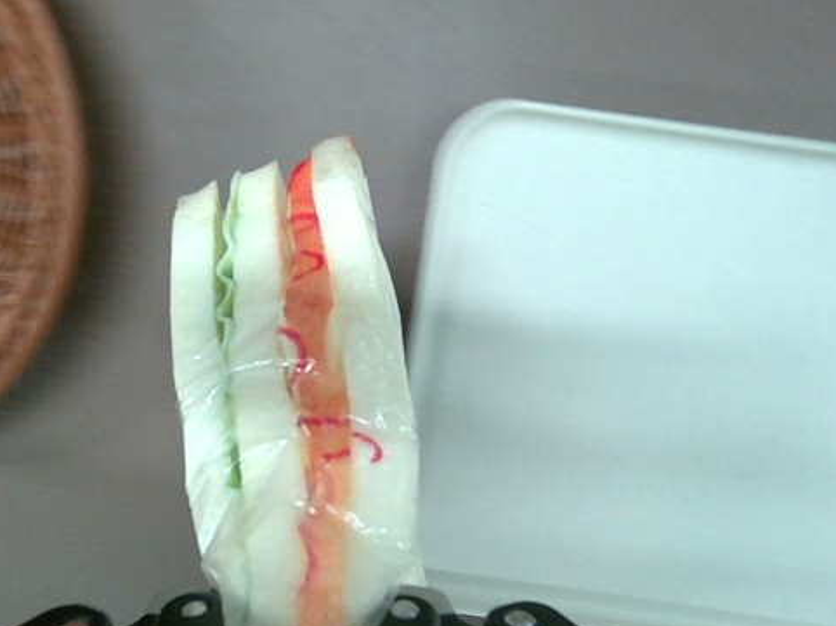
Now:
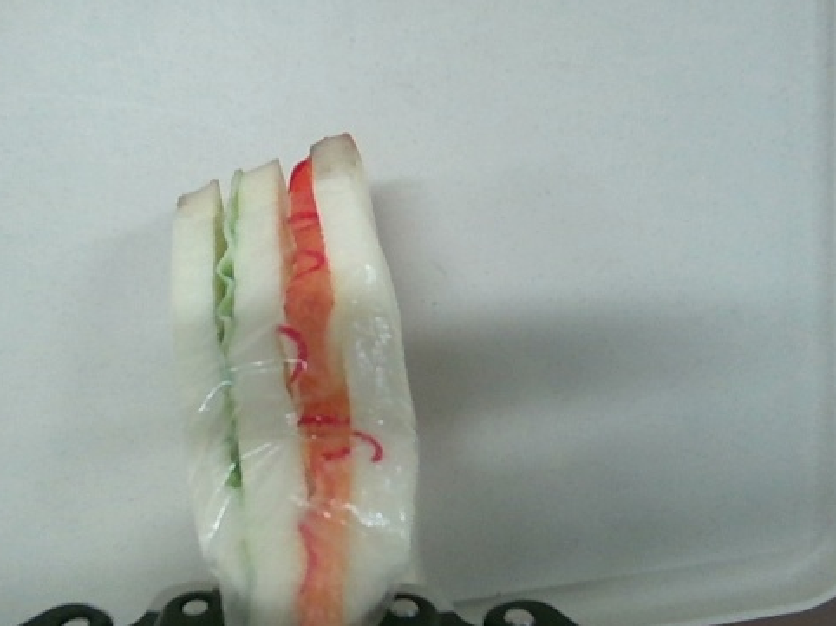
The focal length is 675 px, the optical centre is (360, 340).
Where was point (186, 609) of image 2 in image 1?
on the gripper
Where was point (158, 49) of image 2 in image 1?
[749, 239]
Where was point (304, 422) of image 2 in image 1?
moved
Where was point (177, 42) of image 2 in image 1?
[763, 238]
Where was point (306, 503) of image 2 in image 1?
moved
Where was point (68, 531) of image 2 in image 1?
[564, 505]
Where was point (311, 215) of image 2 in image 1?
moved
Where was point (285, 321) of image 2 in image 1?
moved
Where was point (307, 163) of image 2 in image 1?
moved
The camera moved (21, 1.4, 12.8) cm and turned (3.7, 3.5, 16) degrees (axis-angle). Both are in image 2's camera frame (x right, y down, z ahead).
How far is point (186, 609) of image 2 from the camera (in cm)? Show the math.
Match in image 1: it moves with the camera, so can't triangulate
Estimated depth ≈ 11.9 cm
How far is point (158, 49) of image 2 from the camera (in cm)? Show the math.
Match in image 1: (749, 239)
Lens distortion: small
Corrected for the turn = (749, 239) rotated by (-3.7, -3.5, -16) degrees = (657, 192)
Parallax in x = 657 - 158 = 499 px
Pixels from centre = 657 - 360 = 297 px
Depth = (focal length × move right - pixels from centre × move ahead) / parallax = (675 × 21 - 297 × 12.8) / 499 = (14175 - 3801.6) / 499 = 10373.4 / 499 = 20.8 cm
